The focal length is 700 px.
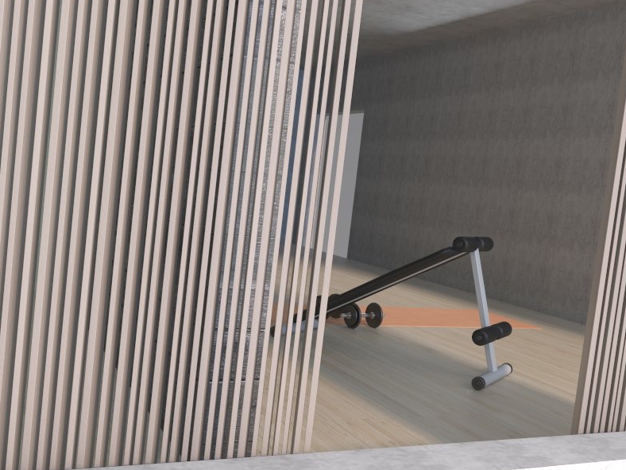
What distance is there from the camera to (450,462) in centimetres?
180

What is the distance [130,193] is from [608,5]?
5.86m

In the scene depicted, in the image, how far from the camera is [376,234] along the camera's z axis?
9.18 metres

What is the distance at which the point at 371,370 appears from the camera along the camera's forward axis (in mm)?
3704

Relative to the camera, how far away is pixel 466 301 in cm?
685

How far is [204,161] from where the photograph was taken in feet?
5.09

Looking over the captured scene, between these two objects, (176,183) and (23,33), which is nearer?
(23,33)

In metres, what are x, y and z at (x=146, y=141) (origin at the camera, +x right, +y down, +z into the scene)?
(-0.36, -0.20, 1.49)

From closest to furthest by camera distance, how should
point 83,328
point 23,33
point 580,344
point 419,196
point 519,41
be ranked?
point 23,33, point 83,328, point 580,344, point 519,41, point 419,196

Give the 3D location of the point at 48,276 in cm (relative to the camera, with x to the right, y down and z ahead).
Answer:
(-55, 9, 144)

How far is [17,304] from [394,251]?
7543mm

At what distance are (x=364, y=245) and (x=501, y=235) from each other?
8.44ft

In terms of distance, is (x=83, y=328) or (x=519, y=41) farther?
(x=519, y=41)

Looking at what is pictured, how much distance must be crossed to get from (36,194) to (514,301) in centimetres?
614

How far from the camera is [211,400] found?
64.1 inches

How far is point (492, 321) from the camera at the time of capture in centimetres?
576

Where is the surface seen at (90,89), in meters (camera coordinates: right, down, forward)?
(-0.46, -0.30, 1.42)

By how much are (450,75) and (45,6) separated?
7126 mm

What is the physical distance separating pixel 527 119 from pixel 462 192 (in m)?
1.12

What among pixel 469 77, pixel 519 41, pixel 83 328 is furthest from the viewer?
pixel 469 77

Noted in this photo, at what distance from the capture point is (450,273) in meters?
7.84

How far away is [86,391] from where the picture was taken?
4.89ft

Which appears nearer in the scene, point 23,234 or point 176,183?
point 23,234
